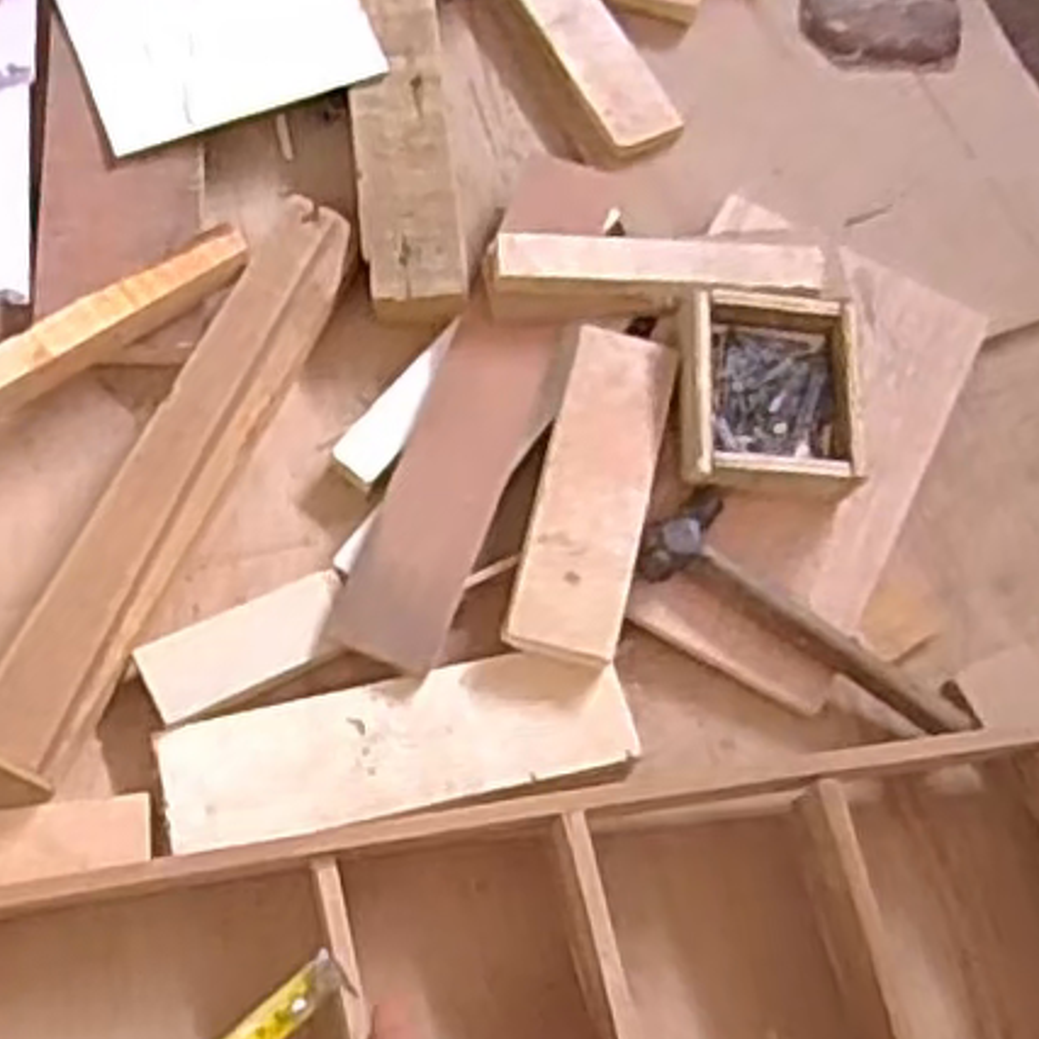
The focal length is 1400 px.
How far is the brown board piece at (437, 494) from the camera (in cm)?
78.5
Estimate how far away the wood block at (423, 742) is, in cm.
73.7
